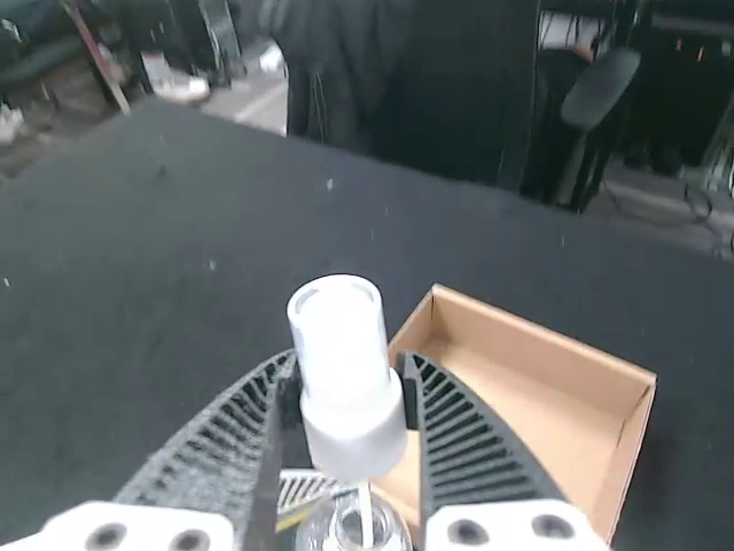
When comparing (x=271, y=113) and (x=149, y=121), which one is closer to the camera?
(x=149, y=121)

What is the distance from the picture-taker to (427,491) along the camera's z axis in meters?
0.085

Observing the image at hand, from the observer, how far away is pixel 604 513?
0.922ft

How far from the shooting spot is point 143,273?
463 mm

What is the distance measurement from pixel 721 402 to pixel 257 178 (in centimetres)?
43.0

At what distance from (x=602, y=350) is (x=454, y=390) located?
304 mm

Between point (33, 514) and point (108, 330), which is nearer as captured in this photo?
point (33, 514)

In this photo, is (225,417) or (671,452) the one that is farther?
(671,452)

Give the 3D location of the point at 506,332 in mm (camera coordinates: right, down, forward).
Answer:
(97, 42, 349)

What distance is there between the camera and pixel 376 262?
1.445ft

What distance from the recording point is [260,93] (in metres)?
1.865

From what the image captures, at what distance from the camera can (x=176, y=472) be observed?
0.284 feet

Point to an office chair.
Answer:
(599,93)

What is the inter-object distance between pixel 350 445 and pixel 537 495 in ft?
0.152

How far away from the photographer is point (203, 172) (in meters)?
0.545

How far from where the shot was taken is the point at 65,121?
5.752 feet

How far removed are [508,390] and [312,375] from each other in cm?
27.3

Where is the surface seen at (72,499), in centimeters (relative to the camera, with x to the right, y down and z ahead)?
(-19.0, 15.1, 34.3)
